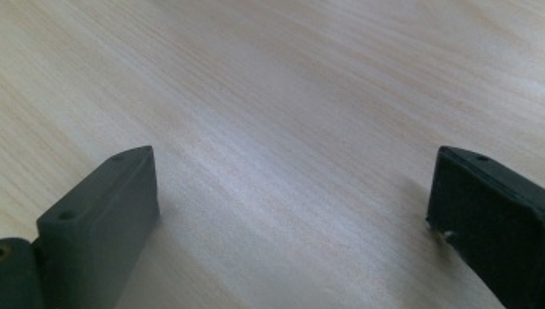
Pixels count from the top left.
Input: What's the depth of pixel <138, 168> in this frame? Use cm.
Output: About 8.1 cm
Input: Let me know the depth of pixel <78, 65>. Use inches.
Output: About 5.1 in
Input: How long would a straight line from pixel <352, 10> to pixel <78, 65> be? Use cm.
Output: About 11.4 cm
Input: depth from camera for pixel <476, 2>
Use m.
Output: About 0.150 m
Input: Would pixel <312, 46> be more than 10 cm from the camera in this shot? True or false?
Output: True
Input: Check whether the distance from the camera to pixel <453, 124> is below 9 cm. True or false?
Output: False
